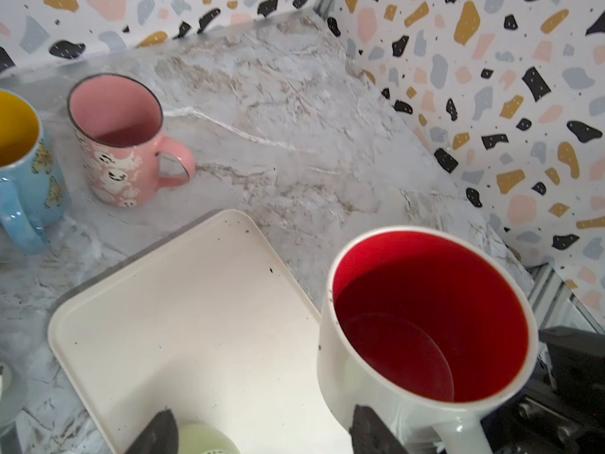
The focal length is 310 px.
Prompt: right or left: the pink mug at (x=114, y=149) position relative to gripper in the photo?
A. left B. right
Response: A

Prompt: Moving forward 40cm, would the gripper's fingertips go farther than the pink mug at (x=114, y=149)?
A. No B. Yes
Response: B

